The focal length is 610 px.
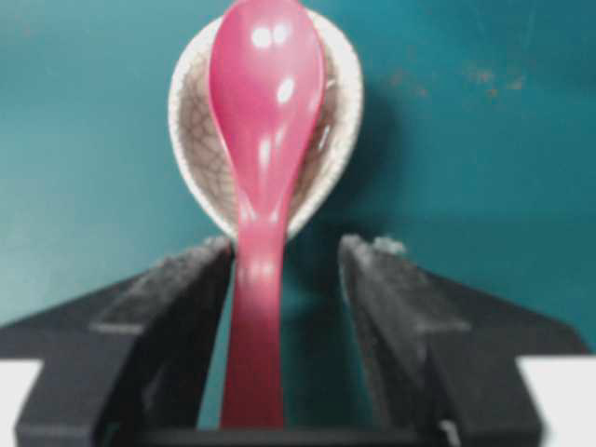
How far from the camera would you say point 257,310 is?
16.7 centimetres

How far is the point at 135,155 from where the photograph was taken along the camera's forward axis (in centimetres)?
21.7

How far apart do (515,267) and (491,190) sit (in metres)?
0.028

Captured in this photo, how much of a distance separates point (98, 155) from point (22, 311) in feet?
0.200

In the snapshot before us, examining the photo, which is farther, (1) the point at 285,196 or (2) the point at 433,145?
(2) the point at 433,145

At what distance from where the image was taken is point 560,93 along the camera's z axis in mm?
216

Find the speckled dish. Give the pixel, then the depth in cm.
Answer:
(200,122), 19.7 cm

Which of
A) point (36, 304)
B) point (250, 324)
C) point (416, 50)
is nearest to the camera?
point (250, 324)

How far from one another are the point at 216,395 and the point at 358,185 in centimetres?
8.3

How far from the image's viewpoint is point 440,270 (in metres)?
0.191

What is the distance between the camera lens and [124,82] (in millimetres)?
232

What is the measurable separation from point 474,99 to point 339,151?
66mm

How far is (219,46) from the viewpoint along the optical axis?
0.643 feet

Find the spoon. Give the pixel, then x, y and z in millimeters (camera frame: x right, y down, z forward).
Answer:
[265,112], at (-9, -39, 195)

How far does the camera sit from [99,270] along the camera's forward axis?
0.198m

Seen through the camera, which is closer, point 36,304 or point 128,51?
point 36,304

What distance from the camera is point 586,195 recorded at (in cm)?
19.9

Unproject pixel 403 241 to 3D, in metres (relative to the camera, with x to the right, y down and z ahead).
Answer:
(0.035, 0.003, 0.196)

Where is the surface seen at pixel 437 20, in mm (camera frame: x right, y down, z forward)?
(55, -82, 235)
